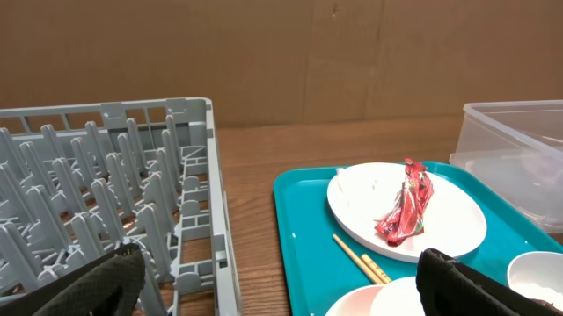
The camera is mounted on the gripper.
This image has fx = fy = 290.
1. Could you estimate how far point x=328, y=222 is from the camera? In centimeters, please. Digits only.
35.5
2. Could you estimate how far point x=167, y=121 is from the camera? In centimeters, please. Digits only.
43.1
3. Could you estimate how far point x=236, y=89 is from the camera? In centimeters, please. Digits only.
57.4
